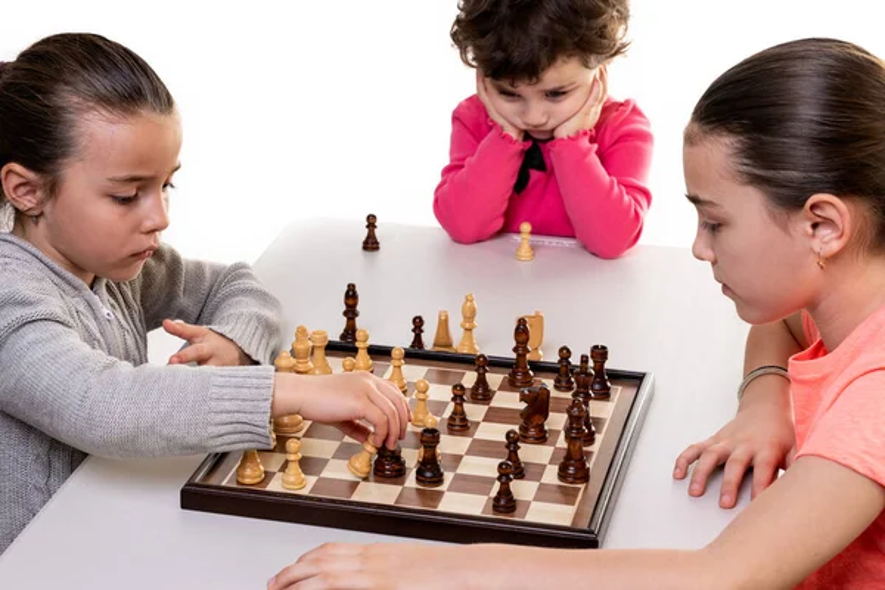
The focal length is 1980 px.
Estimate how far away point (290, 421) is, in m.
1.80
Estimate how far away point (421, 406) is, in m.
1.80
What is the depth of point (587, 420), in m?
1.76
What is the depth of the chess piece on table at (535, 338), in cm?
198.4
